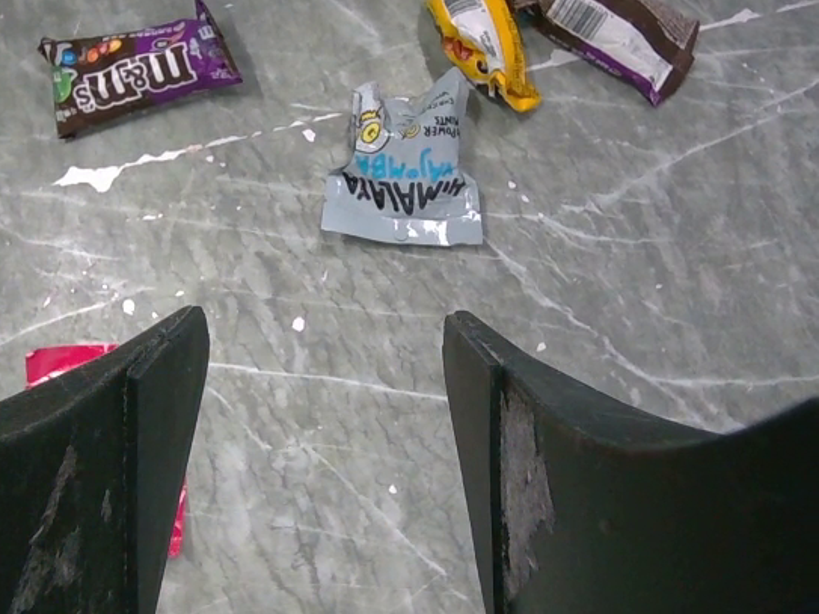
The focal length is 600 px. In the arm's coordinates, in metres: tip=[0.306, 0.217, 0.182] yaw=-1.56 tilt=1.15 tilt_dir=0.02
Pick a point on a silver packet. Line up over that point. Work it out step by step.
Silver packet: at (401, 192)
Where the gripper would land: (348, 368)
Gap right in the image: about 0.030 m
Gap up in the image: about 0.094 m
Image right, in the arm's axes = (cos(yaw), sin(yaw)) = (cos(-1.56), sin(-1.56)) = (0.011, -1.000)
Image up, in the arm's axes = (-sin(yaw), cos(yaw)) = (1.000, 0.011)
Move = gap right * image right + gap up * image up = 0.030 * (0.011, -1.000) + 0.094 * (1.000, 0.011) = (0.094, -0.029) m
Target = tip + move = (0.306, 0.217) + (0.094, -0.029) = (0.400, 0.188) m
Length of the move = sqrt(0.094^2 + (-0.029)^2) = 0.098 m
Lined up already (within 0.02 m)? 0.098 >= 0.02, so no
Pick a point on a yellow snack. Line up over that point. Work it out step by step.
Yellow snack: at (465, 0)
Where the gripper would land: (348, 368)
Gap right in the image: about 0.066 m
Gap up in the image: about 0.199 m
Image right, in the arm's axes = (cos(yaw), sin(yaw)) = (cos(-1.56), sin(-1.56)) = (0.011, -1.000)
Image up, in the arm's axes = (-sin(yaw), cos(yaw)) = (1.000, 0.011)
Move = gap right * image right + gap up * image up = 0.066 * (0.011, -1.000) + 0.199 * (1.000, 0.011) = (0.200, -0.064) m
Target = tip + move = (0.306, 0.217) + (0.200, -0.064) = (0.506, 0.153) m
Length of the move = sqrt(0.200^2 + (-0.064)^2) = 0.210 m
Lined up already (within 0.02 m)? 0.210 >= 0.02, so no
